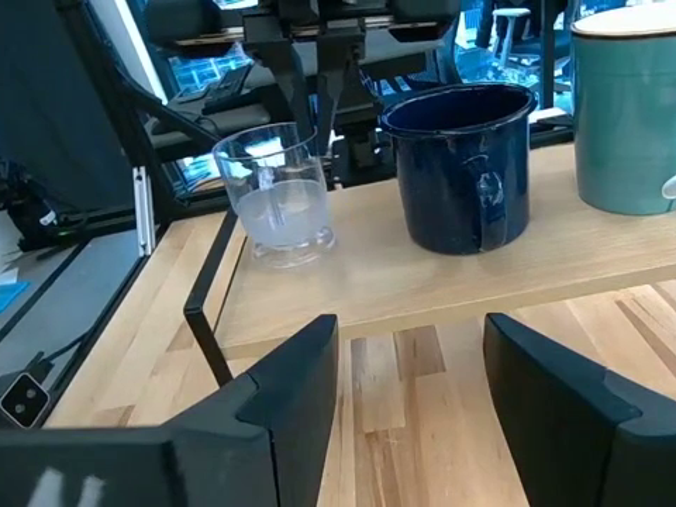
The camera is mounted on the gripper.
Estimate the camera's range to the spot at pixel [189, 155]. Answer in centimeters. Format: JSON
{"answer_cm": 107.1}
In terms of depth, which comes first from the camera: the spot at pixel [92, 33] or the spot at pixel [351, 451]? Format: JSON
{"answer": "spot at pixel [351, 451]"}
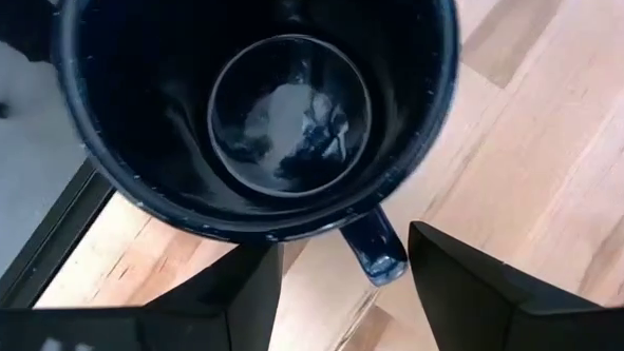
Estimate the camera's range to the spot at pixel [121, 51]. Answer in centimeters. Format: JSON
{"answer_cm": 10.0}
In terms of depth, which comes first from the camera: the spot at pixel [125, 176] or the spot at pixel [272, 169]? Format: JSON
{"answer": "spot at pixel [125, 176]"}
